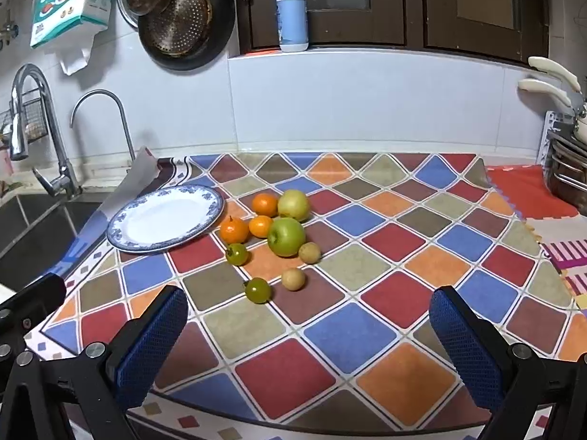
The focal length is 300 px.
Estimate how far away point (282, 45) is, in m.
0.532
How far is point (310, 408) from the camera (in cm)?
19.9
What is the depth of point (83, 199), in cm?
61.6
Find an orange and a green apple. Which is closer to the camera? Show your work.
Orange: at (260, 225), depth ≈ 40.9 cm
Green apple: at (286, 236), depth ≈ 35.9 cm
Compare the depths: 35.9 < 40.9
Answer: green apple
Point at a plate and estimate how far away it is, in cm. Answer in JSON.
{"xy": [164, 218], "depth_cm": 47.3}
